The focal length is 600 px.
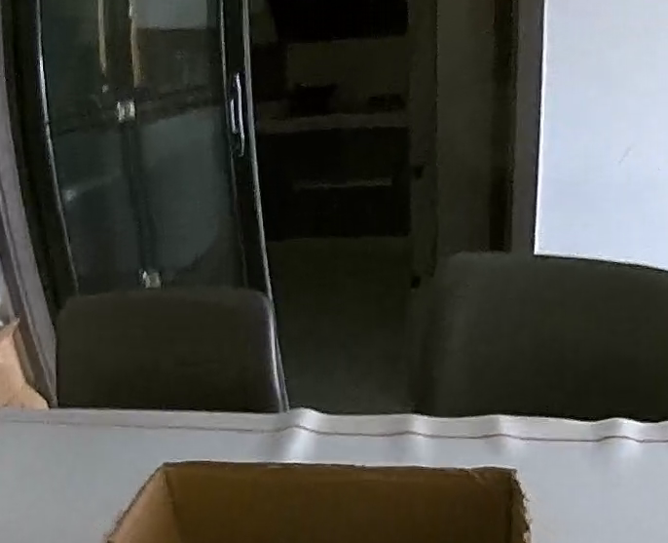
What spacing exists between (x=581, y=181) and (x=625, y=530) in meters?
1.026

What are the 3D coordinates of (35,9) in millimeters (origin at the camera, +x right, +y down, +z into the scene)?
(-922, -834, 1537)

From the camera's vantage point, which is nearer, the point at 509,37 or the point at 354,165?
the point at 509,37

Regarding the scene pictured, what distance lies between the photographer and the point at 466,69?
1500 mm

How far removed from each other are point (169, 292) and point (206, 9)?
3.289 ft

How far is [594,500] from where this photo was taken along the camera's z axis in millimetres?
484

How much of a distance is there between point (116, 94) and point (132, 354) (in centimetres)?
109.5

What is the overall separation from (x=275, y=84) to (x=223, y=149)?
1858 mm

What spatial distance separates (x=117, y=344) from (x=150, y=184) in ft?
3.228

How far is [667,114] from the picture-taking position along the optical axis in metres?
1.210

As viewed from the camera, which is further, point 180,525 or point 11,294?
point 11,294

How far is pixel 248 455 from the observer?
0.619 meters

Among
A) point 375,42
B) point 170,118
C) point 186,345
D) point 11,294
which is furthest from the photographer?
point 375,42

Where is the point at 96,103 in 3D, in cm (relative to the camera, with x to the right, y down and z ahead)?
(-70.2, -51.7, 162.8)

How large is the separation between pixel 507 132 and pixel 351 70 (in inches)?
77.03

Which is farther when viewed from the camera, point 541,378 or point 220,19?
point 220,19

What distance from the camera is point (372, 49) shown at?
3.128m

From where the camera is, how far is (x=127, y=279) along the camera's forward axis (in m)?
1.824

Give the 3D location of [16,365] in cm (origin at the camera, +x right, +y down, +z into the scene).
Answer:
(-107.3, 23.6, 179.6)

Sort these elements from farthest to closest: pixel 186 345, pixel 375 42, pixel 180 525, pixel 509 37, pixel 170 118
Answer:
pixel 375 42 > pixel 170 118 > pixel 509 37 > pixel 186 345 > pixel 180 525

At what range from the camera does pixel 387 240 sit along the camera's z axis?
3.483m

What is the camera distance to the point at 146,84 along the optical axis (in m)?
1.580

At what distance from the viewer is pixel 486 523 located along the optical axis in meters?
0.336
